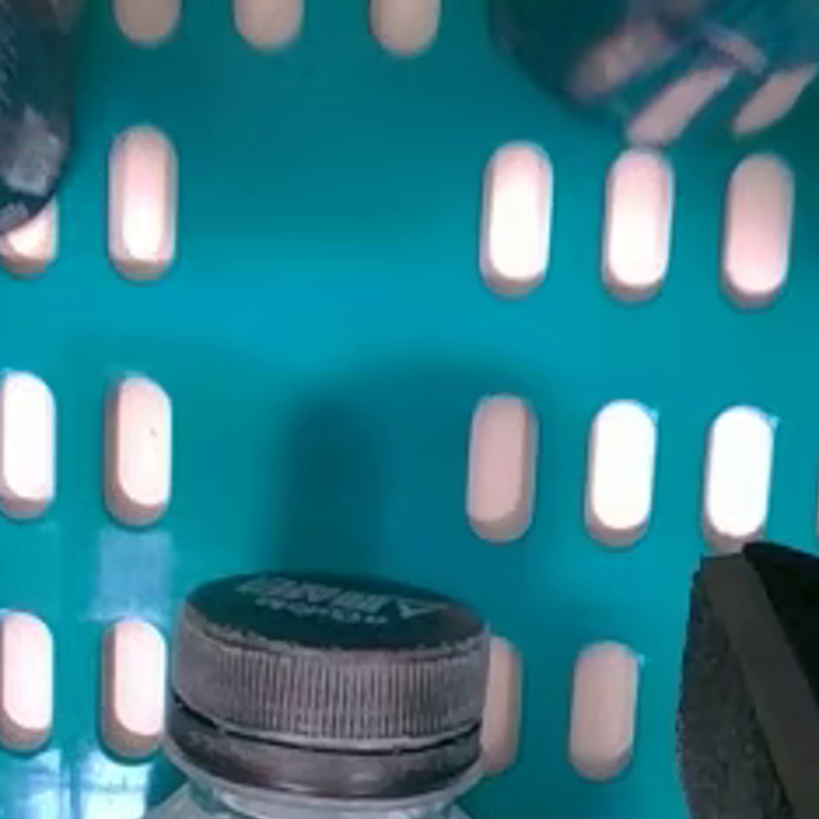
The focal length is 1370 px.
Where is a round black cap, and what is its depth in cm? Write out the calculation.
Location: (316, 684)
Edge pixels: (171, 676), (486, 696)
Size in pixels = sqrt((486 - 171)**2 + (696 - 676)**2) = 316 px
Real size ~ 3.9 cm
Depth = focal length * real size / size in pixels = 1370 * 3.9 / 316 = 16.9 cm
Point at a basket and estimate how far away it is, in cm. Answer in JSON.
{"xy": [355, 309], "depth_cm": 20.9}
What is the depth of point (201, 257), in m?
0.208
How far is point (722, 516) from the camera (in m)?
0.212
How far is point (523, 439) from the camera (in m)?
0.211
